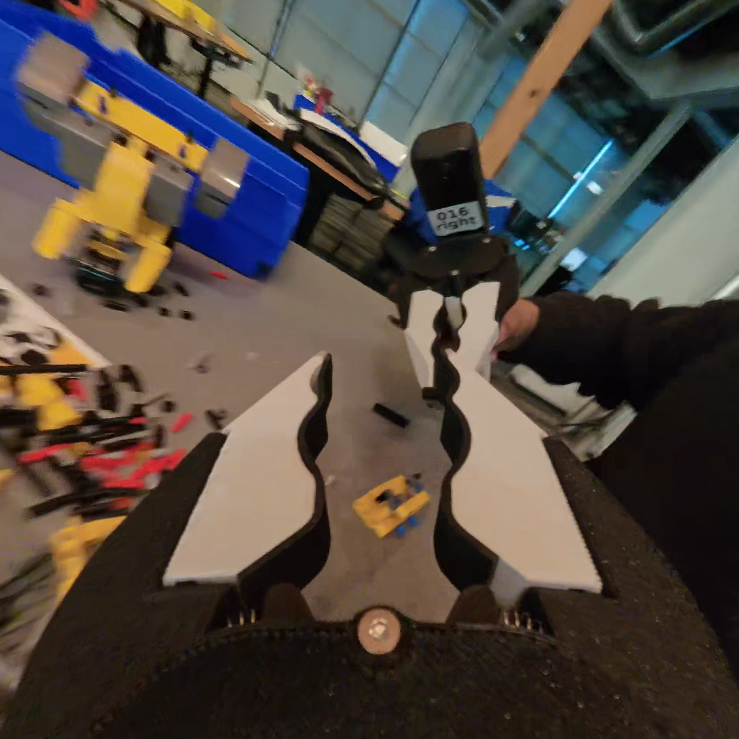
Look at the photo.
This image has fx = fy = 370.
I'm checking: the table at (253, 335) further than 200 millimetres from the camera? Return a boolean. true
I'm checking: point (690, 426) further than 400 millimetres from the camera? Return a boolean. false
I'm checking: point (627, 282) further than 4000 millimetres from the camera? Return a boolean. false
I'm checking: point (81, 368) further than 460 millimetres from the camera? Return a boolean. false
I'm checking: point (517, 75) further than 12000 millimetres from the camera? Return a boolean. false
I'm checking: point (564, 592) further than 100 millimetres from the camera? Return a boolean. false
